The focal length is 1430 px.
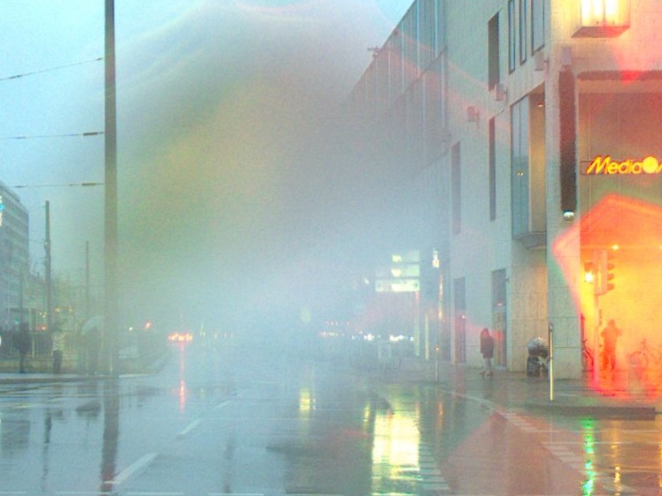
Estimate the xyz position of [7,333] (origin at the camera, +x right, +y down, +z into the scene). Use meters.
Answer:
(-8.89, 2.23, 38.97)

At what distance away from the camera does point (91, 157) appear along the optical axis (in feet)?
130

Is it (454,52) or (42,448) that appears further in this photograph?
(454,52)

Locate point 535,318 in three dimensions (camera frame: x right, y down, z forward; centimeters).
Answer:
(731, 239, 5131)

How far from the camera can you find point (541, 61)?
4605 cm

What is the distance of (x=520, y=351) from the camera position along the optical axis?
168 ft

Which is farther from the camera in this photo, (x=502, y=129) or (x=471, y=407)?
(x=471, y=407)

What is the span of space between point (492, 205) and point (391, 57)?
7.01 meters

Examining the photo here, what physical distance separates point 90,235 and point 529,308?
720 inches

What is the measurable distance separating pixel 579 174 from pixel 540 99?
438cm

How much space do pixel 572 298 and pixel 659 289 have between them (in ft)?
24.8

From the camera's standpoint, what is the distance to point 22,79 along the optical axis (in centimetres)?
4586

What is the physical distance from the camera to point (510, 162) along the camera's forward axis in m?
51.6

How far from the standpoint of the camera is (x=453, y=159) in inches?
2467

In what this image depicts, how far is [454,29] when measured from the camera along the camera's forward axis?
62.6 metres

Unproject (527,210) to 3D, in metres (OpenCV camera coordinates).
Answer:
(7.70, -1.41, 56.56)

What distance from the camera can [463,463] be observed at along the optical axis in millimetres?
56178

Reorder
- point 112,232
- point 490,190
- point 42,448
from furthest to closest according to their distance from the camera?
point 490,190 > point 112,232 > point 42,448

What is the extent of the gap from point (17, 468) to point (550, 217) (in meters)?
18.5

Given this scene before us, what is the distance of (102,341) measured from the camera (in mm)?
47338

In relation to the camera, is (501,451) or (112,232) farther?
(501,451)

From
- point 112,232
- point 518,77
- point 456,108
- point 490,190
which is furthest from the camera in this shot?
point 456,108

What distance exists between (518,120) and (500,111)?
95.3 inches
